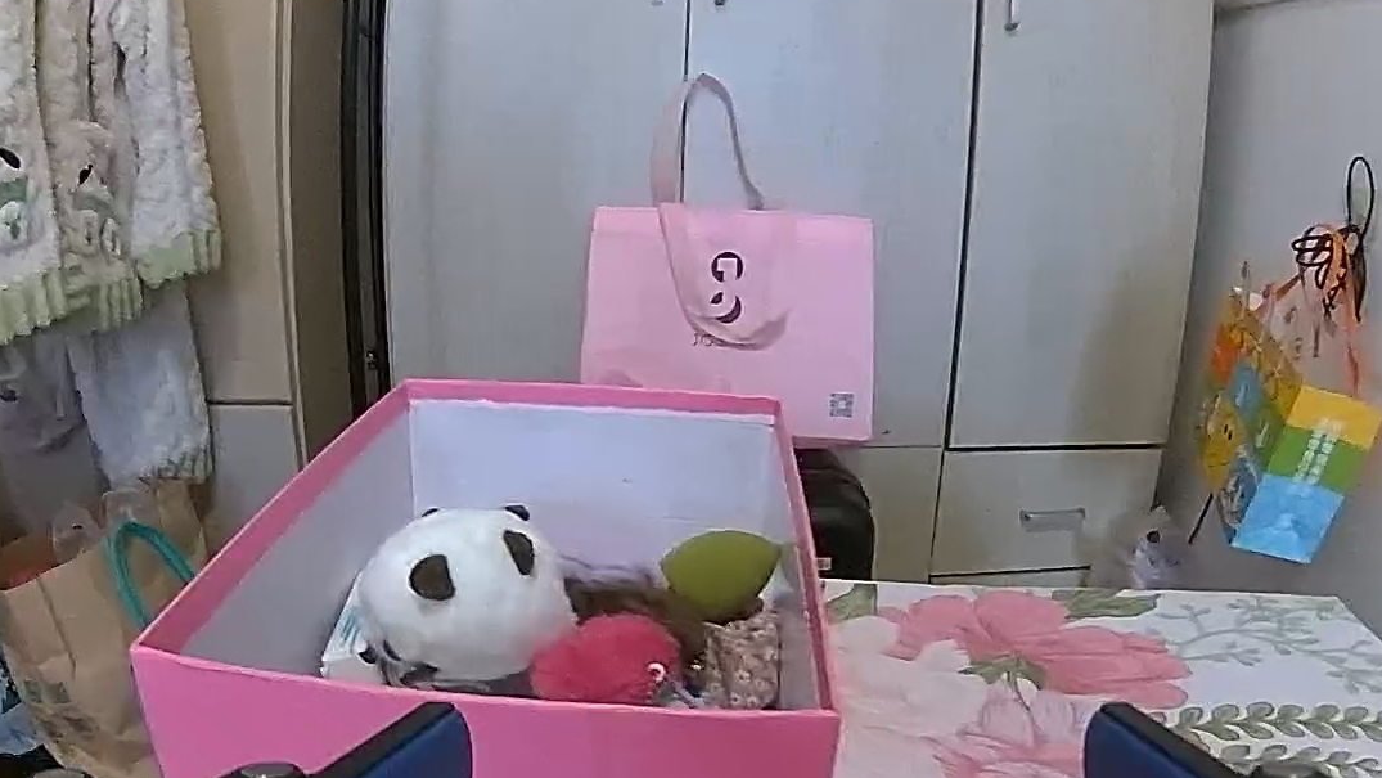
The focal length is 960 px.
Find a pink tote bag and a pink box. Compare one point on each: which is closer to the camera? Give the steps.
Pink tote bag: pixel (759, 300), depth ≈ 101.8 cm
Pink box: pixel (616, 475), depth ≈ 50.4 cm
Compare the depths: 50.4 < 101.8
Closer: pink box
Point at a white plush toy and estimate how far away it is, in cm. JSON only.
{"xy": [459, 596], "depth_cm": 33.3}
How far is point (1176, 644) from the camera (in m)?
0.49
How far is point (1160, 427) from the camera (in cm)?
128.6
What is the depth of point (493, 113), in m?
1.00
